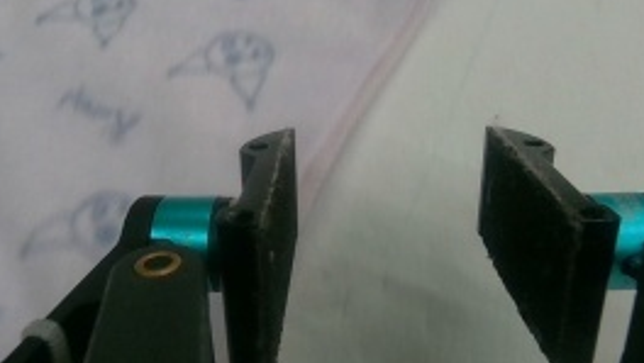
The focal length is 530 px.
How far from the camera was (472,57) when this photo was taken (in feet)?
0.498

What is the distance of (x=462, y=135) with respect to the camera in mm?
139

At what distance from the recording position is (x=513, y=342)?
0.112 m

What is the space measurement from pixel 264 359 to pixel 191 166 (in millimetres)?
75

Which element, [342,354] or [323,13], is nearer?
[342,354]

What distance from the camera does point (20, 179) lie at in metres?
0.141

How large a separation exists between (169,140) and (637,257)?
113 millimetres

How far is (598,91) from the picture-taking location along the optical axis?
14.3 cm

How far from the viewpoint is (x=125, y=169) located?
0.140 m

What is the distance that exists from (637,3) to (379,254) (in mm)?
117

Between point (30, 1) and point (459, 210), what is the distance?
0.156m

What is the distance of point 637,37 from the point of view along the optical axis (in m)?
0.152

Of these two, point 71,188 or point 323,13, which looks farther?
point 323,13

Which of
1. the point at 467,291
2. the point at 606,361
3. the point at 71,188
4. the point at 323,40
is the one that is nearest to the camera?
the point at 606,361

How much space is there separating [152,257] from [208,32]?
0.112 m

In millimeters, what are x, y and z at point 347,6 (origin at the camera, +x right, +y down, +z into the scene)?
(8, -56, 166)

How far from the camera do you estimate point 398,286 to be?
119 mm

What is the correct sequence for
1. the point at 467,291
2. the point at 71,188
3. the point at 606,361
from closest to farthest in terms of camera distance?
the point at 606,361
the point at 467,291
the point at 71,188

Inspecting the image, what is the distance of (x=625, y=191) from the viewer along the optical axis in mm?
127

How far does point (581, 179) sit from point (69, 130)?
0.136 metres

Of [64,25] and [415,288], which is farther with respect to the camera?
[64,25]

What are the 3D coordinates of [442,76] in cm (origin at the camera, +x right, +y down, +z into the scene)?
(3.4, -3.0, 14.9)

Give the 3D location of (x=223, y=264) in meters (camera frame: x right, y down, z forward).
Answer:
(-0.013, 0.011, 0.072)
